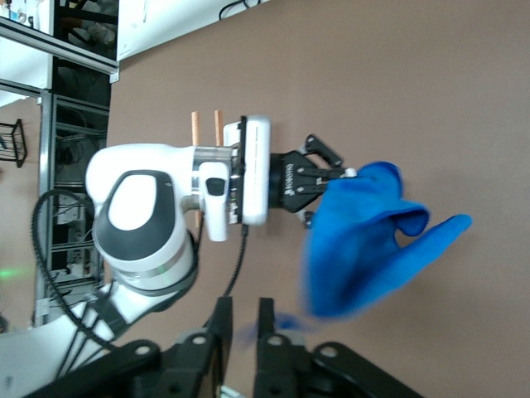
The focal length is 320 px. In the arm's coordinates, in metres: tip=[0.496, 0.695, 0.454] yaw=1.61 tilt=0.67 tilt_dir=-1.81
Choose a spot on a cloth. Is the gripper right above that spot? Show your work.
Cloth: pixel (356, 263)
Where the gripper would land: (367, 269)
Error right in the image ~ -0.008 m
Error up in the image ~ 0.006 m
Image right, in the arm's axes = (cos(yaw), sin(yaw)) = (cos(1.61), sin(1.61)) = (-0.039, 0.999)
Image up, in the arm's axes = (-sin(yaw), cos(yaw)) = (-0.999, -0.039)
Move = error right * image right + error up * image up = -0.008 * (-0.039, 0.999) + 0.006 * (-0.999, -0.039) = (-0.006, -0.008) m
New position = tip + move = (0.496, 0.695) + (-0.006, -0.008) = (0.490, 0.687) m
Distance to move = sqrt((-0.006)**2 + (-0.008)**2) = 0.010 m
Lined up (within 0.02 m)? 0.010 < 0.02, so yes
